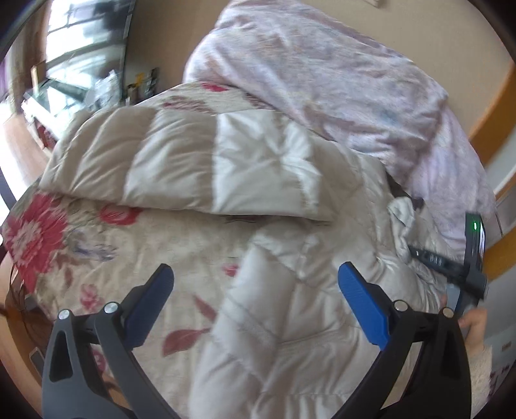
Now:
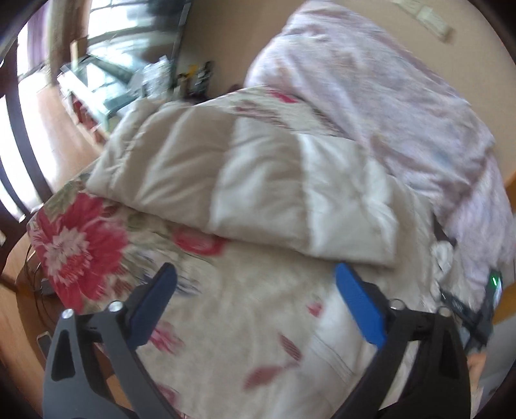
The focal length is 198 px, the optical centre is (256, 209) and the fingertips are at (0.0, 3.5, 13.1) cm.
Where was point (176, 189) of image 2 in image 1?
[97, 173]
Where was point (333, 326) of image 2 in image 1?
[244, 284]
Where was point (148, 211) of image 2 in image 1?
[80, 196]
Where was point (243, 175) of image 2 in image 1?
[151, 154]
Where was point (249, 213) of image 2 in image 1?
[151, 183]
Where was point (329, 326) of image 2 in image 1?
[241, 284]
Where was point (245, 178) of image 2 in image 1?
[152, 156]
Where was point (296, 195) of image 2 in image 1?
[199, 162]
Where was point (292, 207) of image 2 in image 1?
[193, 173]
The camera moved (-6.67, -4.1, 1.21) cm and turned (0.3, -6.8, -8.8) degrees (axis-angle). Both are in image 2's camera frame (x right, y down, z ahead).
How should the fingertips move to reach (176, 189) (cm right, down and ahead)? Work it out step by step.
In image 1: (97, 173)
Lens distortion: too large to triangulate
Depth by eye: about 15.5 cm
Right of the camera: about -6.7 cm
Down from the camera: about -1.7 cm
Offset = (right, down, depth) - fingertips = (-6.7, -1.7, 15.5) - (0.0, 3.5, 13.1) = (-6.7, -5.2, 2.4) cm
Between the fingers? no
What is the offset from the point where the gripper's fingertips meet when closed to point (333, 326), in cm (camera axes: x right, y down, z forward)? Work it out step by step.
In image 1: (244, 284)
Lens distortion: too large to triangulate
Depth by eye: about 13.8 cm
Right of the camera: about 6.6 cm
Down from the camera: about 9.9 cm
Offset = (right, down, depth) - fingertips = (6.6, 9.9, 13.8) - (0.0, 3.5, 13.1) = (6.6, 6.4, 0.7) cm
Between the fingers? no
